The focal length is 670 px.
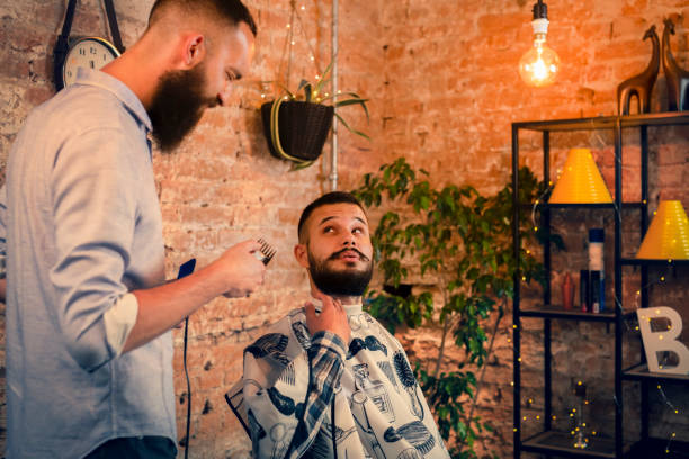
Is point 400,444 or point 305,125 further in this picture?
point 305,125

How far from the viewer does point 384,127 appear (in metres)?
4.07

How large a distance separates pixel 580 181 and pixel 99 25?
2.20 meters

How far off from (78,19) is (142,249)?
4.15 feet

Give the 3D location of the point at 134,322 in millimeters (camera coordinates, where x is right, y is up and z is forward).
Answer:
(-361, -160, 1144)

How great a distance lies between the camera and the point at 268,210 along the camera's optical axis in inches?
122

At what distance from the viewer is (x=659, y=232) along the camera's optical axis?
119 inches

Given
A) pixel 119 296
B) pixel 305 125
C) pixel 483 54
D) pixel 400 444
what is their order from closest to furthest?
pixel 119 296 < pixel 400 444 < pixel 305 125 < pixel 483 54

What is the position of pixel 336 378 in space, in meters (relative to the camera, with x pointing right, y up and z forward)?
(-0.02, -0.39, 1.74)

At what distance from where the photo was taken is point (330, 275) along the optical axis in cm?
212

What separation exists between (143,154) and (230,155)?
159cm

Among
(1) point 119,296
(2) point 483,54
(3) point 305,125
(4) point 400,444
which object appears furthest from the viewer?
(2) point 483,54

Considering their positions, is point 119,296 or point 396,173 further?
point 396,173

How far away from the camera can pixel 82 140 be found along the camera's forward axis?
3.86ft

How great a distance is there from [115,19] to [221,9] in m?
0.96

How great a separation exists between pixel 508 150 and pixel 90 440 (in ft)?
9.55

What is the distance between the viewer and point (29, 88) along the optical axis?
2.06m

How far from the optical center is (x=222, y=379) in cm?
282

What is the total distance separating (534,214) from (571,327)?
62 cm

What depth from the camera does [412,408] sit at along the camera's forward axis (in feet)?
6.89

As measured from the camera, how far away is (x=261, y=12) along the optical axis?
10.2 ft

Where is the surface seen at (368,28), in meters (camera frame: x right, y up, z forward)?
(0.14, 1.19, 3.93)
